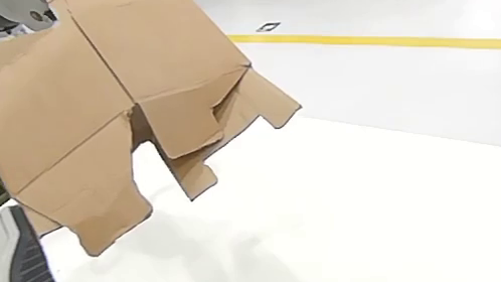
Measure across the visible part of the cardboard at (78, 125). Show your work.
Actual size ≈ 16.1 cm
Edges: (2, 180), (215, 27)
Size in the image = √((215 − 2)² + (180 − 27)²) = 262 px
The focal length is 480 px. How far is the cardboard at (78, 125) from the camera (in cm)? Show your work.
Distance = focal length × actual size / size in the image = 480 × 16.1 / 262 = 29.5 cm
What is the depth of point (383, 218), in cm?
48.3
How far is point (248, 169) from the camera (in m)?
0.617
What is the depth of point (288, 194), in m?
0.556
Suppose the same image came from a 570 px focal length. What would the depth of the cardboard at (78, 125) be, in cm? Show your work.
Distance = focal length × actual size / size in the image = 570 × 16.1 / 262 = 35.0 cm
